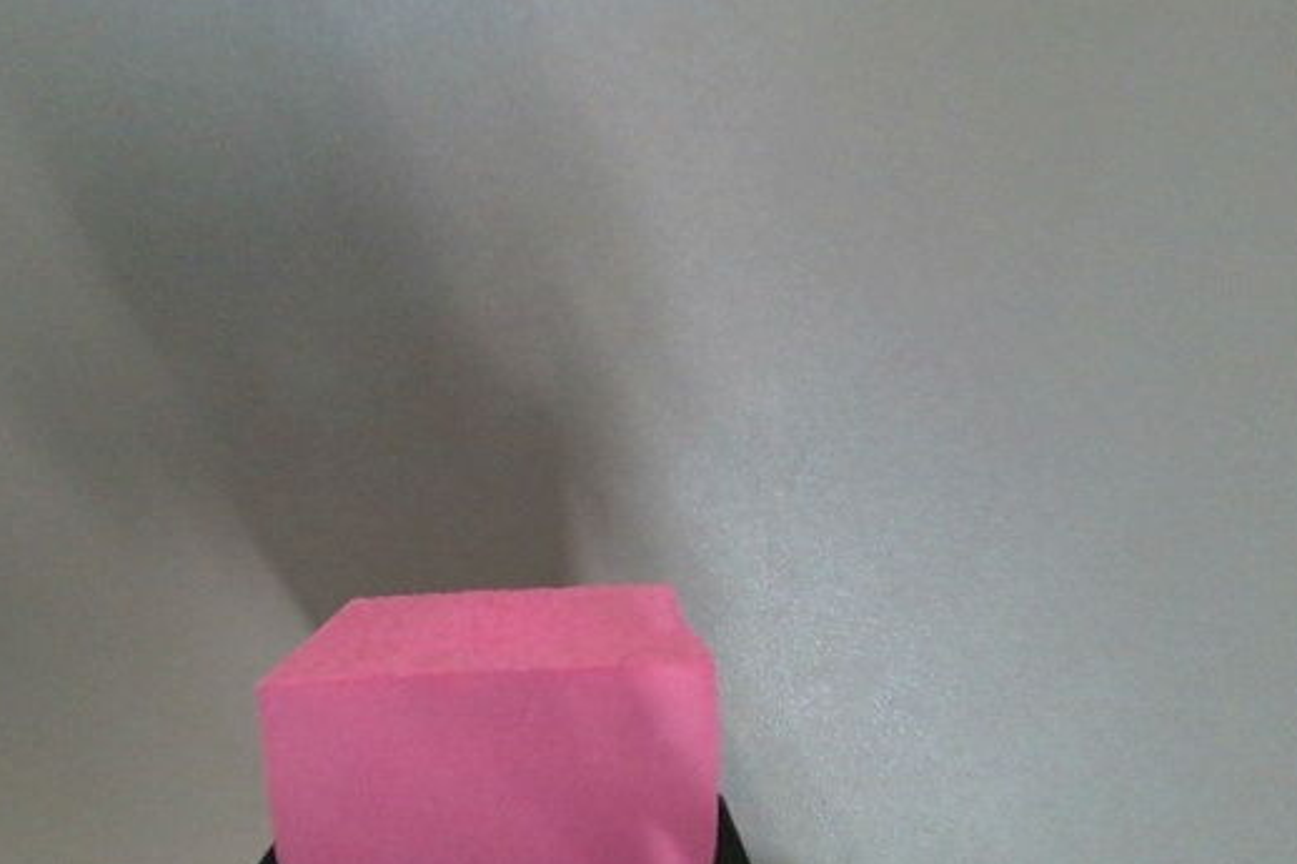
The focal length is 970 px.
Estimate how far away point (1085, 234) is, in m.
0.230
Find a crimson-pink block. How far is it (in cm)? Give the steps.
Pixel: (492, 762)
Opposite edges: (276, 831), (714, 831)
Apparent size = 714 - 276 = 438 px
Real size ≈ 5.6 cm
Distance from the camera = focal length × real size / apparent size = 970 × 5.6 / 438 = 12.4 cm
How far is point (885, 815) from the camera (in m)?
0.247
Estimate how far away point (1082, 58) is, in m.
0.225
